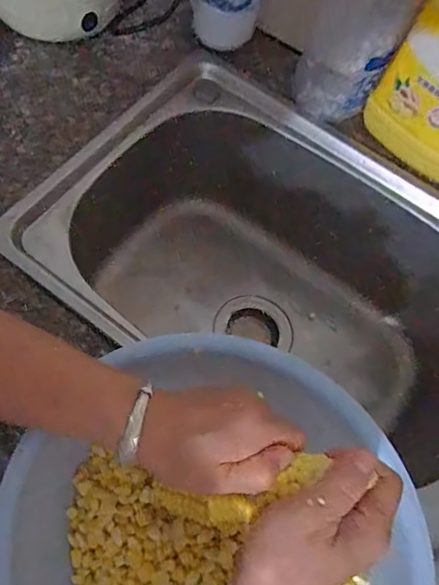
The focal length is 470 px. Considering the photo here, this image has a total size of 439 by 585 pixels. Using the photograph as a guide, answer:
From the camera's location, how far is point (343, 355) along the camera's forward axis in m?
0.678

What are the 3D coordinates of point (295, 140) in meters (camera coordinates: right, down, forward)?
(0.088, -0.186, 0.631)

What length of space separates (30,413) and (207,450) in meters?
0.117

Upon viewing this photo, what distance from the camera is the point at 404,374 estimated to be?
0.646 metres

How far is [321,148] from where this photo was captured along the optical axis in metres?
0.631

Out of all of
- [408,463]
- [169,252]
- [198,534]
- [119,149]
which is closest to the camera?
[198,534]

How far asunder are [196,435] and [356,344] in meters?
0.452

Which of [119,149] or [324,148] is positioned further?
[324,148]

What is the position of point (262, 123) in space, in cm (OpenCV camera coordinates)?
(4.7, -20.6, 62.3)

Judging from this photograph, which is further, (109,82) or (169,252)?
(169,252)

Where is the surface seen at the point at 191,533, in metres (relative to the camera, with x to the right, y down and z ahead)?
(-0.022, 0.181, 0.335)

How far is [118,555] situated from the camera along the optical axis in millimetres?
324

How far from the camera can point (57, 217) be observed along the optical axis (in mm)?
490

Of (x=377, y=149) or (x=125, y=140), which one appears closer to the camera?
(x=125, y=140)

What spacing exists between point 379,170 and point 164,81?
0.282m

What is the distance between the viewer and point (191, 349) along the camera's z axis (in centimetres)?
34.9

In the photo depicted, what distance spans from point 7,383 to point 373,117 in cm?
51.3

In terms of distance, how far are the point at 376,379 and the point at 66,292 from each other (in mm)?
431

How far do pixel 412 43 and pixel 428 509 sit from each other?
0.450m

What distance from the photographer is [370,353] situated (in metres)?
0.667

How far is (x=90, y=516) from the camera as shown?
0.332 metres

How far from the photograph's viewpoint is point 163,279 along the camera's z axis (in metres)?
0.686

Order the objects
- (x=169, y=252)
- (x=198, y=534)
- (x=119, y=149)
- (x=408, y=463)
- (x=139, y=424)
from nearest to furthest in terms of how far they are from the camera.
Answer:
(x=139, y=424) < (x=198, y=534) < (x=119, y=149) < (x=408, y=463) < (x=169, y=252)
